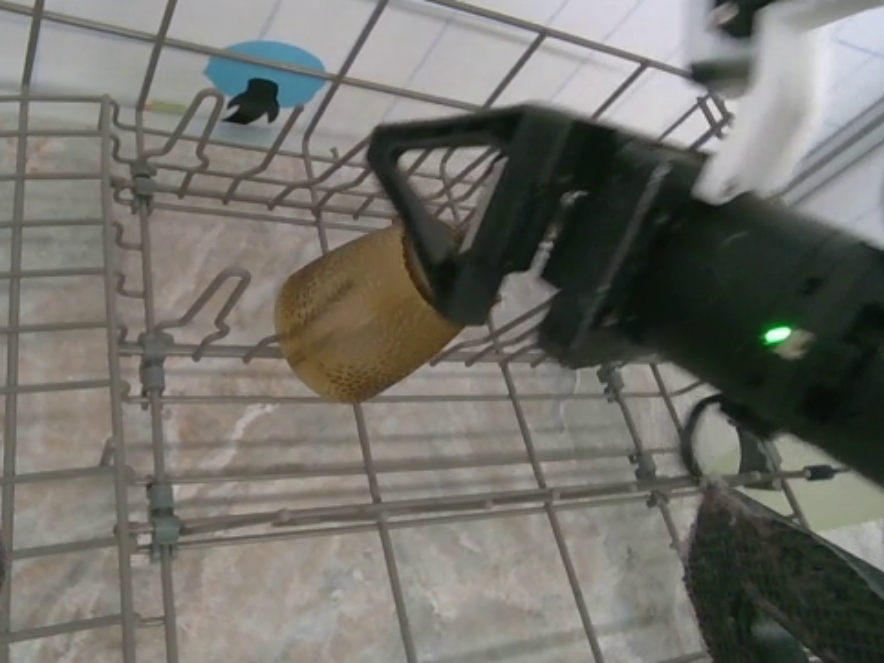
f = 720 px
Compute the lateral displacement of the rack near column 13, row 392 from the center of the fingertips. Give it in centimetres.
left 15
Give me the range from the camera to the rack. Give it in centimetres.
32
distance gripper fingertips→the textured barrel? Give it in centimetres.
21
